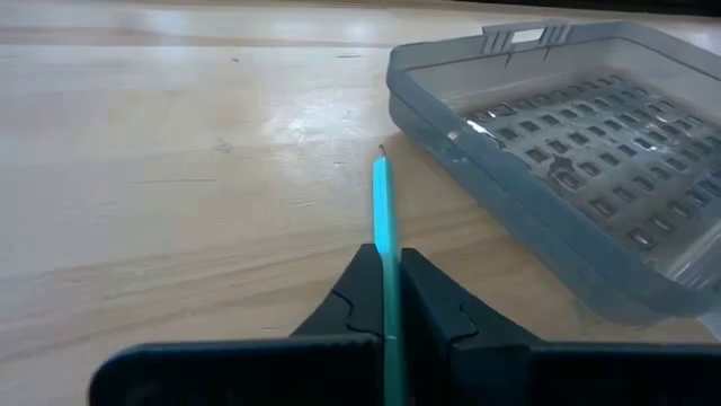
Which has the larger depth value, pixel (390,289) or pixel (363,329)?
Pixel (390,289).
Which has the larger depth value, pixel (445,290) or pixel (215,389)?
Pixel (445,290).
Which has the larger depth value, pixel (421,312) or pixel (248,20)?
Pixel (248,20).
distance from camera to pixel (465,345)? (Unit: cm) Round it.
6cm.
